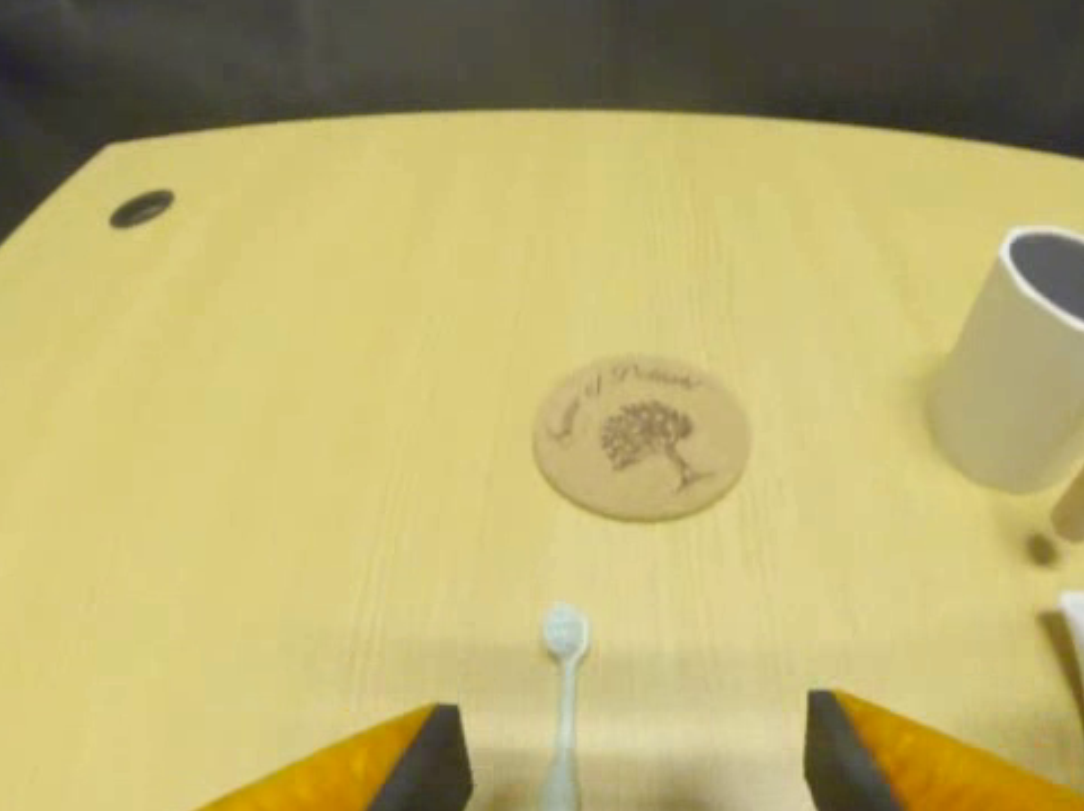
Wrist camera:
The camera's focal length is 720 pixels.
After turning this image 90 degrees to the left, is the white cup in the top or bottom half?
Answer: top
Suppose the photo fades out column by column, beginning on the left. Is the white cup gone before the middle of the picture?
Answer: no
